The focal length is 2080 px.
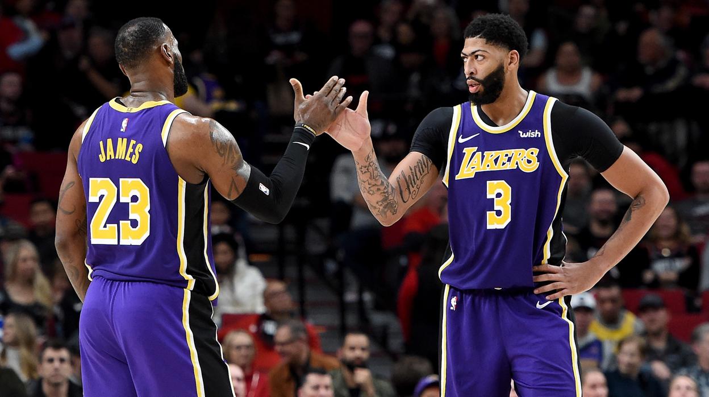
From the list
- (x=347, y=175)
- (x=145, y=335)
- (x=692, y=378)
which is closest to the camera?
(x=145, y=335)

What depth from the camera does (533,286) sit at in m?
10.0

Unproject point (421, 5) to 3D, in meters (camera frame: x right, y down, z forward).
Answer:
(0.99, -2.85, 30.94)

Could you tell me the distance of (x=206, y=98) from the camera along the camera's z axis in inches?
979

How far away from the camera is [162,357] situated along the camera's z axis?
919 centimetres

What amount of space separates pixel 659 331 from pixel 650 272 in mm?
2123

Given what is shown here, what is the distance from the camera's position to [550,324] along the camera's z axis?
997 cm

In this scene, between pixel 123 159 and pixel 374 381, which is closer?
pixel 123 159

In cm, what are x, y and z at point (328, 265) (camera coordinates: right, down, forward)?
(-33, 85, 2635)

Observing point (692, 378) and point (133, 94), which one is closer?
point (133, 94)

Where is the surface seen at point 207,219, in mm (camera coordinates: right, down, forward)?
(-681, 96, 9665)

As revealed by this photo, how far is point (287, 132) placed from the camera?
28109 millimetres

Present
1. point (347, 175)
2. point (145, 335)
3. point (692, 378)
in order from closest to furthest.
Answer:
point (145, 335), point (692, 378), point (347, 175)

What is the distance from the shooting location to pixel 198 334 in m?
9.40

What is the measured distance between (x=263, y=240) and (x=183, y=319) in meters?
17.9

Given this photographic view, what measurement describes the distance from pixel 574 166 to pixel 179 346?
14852 mm

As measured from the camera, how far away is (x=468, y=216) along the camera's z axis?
1012 cm

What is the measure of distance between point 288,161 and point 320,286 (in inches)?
651

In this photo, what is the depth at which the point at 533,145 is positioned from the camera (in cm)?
1009

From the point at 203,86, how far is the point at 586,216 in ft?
15.9

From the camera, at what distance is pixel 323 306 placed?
25.5m

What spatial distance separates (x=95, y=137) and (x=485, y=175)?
190 cm
